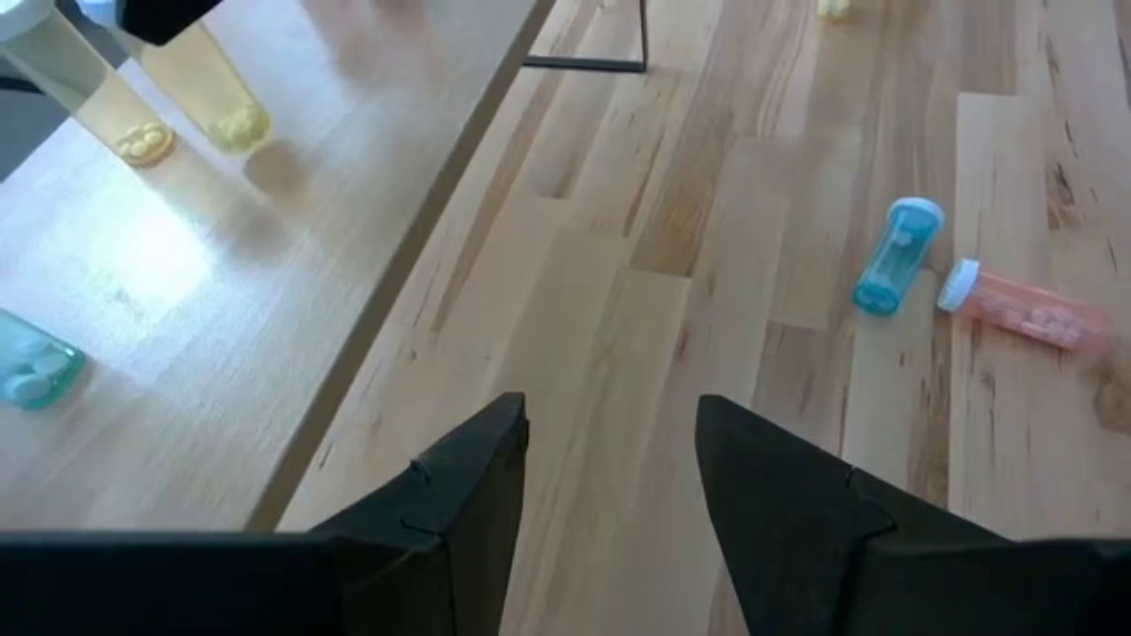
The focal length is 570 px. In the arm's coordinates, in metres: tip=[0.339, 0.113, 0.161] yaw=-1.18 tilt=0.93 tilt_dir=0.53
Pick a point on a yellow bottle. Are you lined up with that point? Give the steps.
Yellow bottle: at (45, 46)
Spot straight below the gripper: (666, 575)
Gap right in the picture ≈ -0.183 m
Gap up in the picture ≈ 0.136 m
Picture right, in the arm's axes = (cos(yaw), sin(yaw)) = (cos(-1.18), sin(-1.18)) = (0.381, -0.925)
Picture up, in the arm's axes = (-sin(yaw), cos(yaw)) = (0.925, 0.381)
Move = gap right × picture right + gap up × picture up = -0.183 × (0.381, -0.925) + 0.136 × (0.925, 0.381) = (0.056, 0.221) m
Goal = tip + move = (0.339, 0.113) + (0.056, 0.221) = (0.395, 0.334) m
Distance to move = √(0.056² + 0.221²) = 0.228 m
Lined up (within 0.02 m)? 0.228 ≥ 0.02, so no
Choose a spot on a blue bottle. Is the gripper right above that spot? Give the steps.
Blue bottle: at (916, 218)
Spot straight below the gripper: (666, 575)
Gap right in the picture ≈ 0.145 m
Gap up in the picture ≈ 0.163 m
Picture right, in the arm's axes = (cos(yaw), sin(yaw)) = (cos(-1.18), sin(-1.18)) = (0.381, -0.925)
Picture up, in the arm's axes = (-sin(yaw), cos(yaw)) = (0.925, 0.381)
Move = gap right × picture right + gap up × picture up = 0.145 × (0.381, -0.925) + 0.163 × (0.925, 0.381) = (0.206, -0.072) m
Goal = tip + move = (0.339, 0.113) + (0.206, -0.072) = (0.545, 0.041) m
Distance to move = √(0.206² + (-0.072)²) = 0.218 m
Lined up (within 0.02 m)? 0.218 ≥ 0.02, so no
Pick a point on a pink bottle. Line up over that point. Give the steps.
Pink bottle: at (1066, 324)
Spot straight below the gripper: (666, 575)
Gap right in the picture ≈ 0.196 m
Gap up in the picture ≈ 0.100 m
Picture right, in the arm's axes = (cos(yaw), sin(yaw)) = (cos(-1.18), sin(-1.18)) = (0.381, -0.925)
Picture up, in the arm's axes = (-sin(yaw), cos(yaw)) = (0.925, 0.381)
Move = gap right × picture right + gap up × picture up = 0.196 × (0.381, -0.925) + 0.100 × (0.925, 0.381) = (0.167, -0.143) m
Goal = tip + move = (0.339, 0.113) + (0.167, -0.143) = (0.506, -0.030) m
Distance to move = √(0.167² + (-0.143)²) = 0.220 m
Lined up already (within 0.02 m)? 0.220 ≥ 0.02, so no
